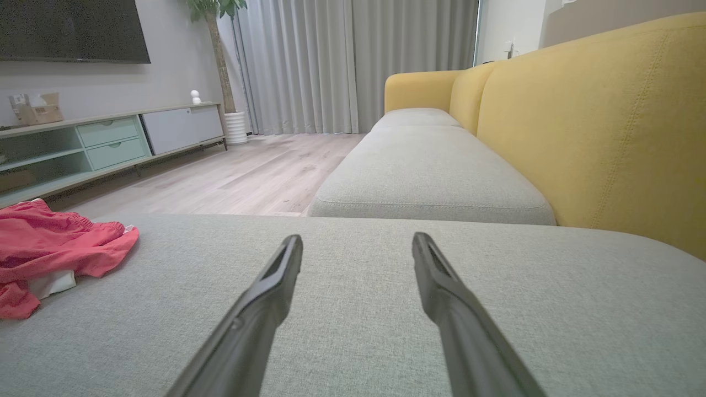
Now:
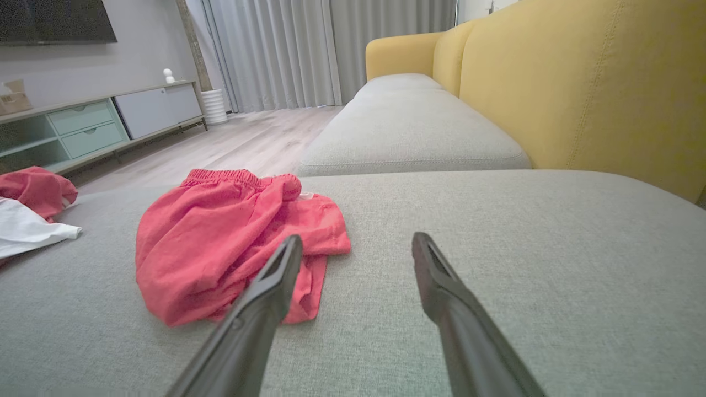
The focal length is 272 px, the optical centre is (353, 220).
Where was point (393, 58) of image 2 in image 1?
[411, 92]
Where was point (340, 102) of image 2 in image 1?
[356, 131]
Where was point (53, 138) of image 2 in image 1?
[79, 150]
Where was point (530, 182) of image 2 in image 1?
[560, 245]
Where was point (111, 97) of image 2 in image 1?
[139, 114]
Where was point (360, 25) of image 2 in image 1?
[381, 58]
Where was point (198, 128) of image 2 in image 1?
[219, 147]
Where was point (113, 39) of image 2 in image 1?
[147, 61]
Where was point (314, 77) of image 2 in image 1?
[334, 105]
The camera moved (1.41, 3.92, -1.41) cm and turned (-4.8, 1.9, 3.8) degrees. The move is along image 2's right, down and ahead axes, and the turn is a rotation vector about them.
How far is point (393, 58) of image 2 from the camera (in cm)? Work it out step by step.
Match in image 1: (411, 92)
Lens distortion: small
Without the rotation = (411, 92) rotated by (4.8, -1.9, -3.8) degrees = (394, 60)
Shift in y = 60 − 58 = 2 px, too small to triangulate
Estimated depth ≈ 249.2 cm
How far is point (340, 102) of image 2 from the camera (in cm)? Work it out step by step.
Match in image 1: (356, 131)
Lens distortion: small
Without the rotation = (356, 131) rotated by (4.8, -1.9, -3.8) degrees = (340, 105)
Shift in y = 105 − 102 = 3 px, too small to triangulate
Estimated depth ≈ 347.0 cm
